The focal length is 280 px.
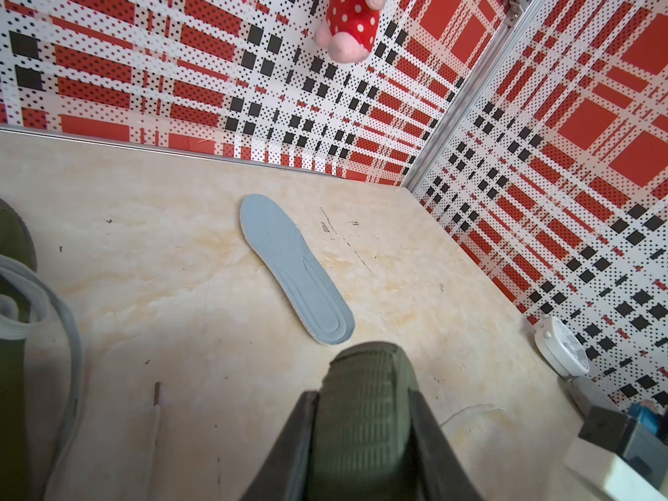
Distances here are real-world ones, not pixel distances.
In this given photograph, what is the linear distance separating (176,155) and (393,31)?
41.5 cm

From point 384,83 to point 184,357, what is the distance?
0.562m

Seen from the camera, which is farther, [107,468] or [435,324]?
[435,324]

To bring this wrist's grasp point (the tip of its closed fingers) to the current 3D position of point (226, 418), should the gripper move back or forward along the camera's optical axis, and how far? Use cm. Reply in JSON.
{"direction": "forward", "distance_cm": 13.0}

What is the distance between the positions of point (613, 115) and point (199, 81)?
28.27 inches

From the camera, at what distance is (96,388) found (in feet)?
0.680

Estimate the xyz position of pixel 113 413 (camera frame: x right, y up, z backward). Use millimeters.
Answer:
(-145, -101, -202)

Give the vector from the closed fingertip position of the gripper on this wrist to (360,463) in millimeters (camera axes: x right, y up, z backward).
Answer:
(-3, 2, 28)

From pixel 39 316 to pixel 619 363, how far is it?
0.808 metres

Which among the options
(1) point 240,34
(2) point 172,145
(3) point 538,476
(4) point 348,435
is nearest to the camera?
(4) point 348,435

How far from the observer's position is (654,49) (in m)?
0.432

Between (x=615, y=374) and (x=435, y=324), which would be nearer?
(x=435, y=324)

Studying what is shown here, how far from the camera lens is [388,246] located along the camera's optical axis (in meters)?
0.506

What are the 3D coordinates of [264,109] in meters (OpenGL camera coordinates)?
(-0.117, 0.228, -0.497)

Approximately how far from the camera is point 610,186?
0.489m

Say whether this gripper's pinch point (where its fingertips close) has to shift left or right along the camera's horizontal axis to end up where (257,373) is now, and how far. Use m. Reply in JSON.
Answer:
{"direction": "left", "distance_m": 0.075}

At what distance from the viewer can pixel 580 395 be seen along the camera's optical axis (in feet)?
1.363

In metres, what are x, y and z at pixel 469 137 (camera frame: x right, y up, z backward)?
(0.347, 0.271, -0.686)

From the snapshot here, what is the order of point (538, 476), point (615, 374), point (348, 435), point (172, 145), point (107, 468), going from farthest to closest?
point (615, 374) → point (172, 145) → point (538, 476) → point (107, 468) → point (348, 435)

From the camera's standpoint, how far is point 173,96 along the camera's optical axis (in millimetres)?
423

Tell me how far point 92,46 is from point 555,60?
77.7 centimetres

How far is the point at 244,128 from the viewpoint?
506mm

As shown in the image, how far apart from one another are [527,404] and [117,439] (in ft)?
1.521

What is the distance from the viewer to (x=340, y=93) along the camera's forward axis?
541mm

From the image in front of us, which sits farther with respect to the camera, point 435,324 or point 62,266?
point 435,324

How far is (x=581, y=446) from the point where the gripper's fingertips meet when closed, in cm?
18.6

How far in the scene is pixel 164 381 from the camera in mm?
226
